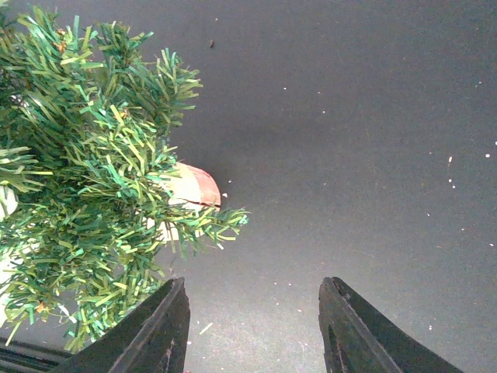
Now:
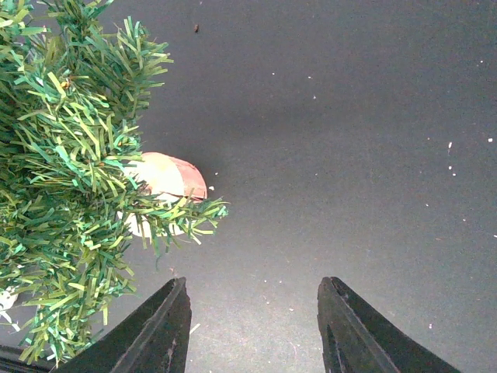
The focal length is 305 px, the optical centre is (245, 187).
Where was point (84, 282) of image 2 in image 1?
[125, 282]
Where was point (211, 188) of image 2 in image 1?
[225, 195]
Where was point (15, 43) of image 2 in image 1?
[73, 74]
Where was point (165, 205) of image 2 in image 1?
[193, 214]
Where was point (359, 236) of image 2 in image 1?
[365, 243]
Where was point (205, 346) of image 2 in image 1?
[217, 345]
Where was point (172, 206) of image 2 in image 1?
[199, 215]
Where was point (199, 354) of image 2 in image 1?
[212, 352]
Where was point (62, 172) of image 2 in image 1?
[107, 184]
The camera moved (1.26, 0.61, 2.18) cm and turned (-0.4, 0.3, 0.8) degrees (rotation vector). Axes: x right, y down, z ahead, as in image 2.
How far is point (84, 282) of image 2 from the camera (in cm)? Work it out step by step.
Match in image 1: (125, 282)
Lens distortion: small
With the camera's turn undone = (125, 282) rotated by (0.4, -0.3, -0.8) degrees = (125, 282)
Parallax in x = 125 - 84 = 41 px
Pixels from centre = 125 - 245 = -120 px
Depth = (focal length * move right - pixels from centre * move ahead) / parallax = (305 * 1.26 - (-120) * 2.18) / 41 = (384.3 - (-261.6)) / 41 = 645.9 / 41 = 15.8 cm
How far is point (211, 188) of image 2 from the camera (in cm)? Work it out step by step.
Match in image 1: (225, 195)
Lens distortion: small
With the camera's turn undone = (225, 195) rotated by (0.4, -0.3, -0.8) degrees = (223, 193)
Parallax in x = 223 - 211 = 12 px
Pixels from centre = 223 - 245 = -22 px
Depth = (focal length * move right - pixels from centre * move ahead) / parallax = (305 * 1.26 - (-22) * 2.18) / 12 = (384.3 - (-47.96)) / 12 = 432.26 / 12 = 36.0 cm
